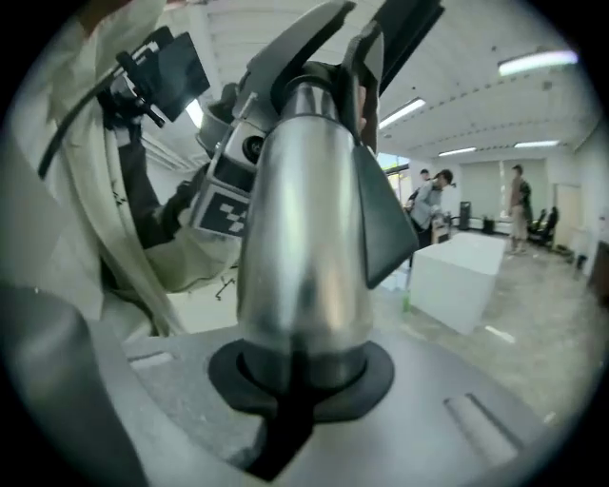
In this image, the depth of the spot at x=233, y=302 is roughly 1.62 m.
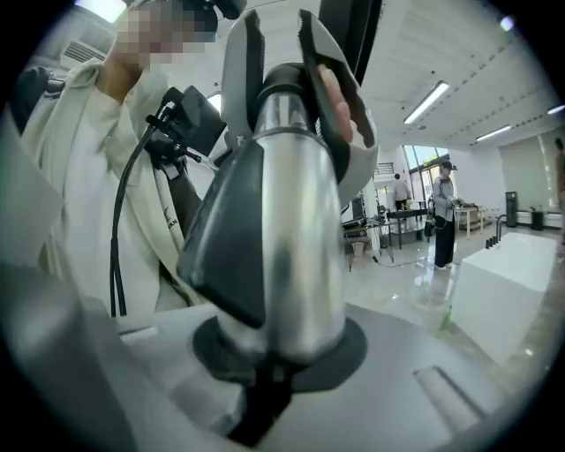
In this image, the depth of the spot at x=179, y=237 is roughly 0.23 m.
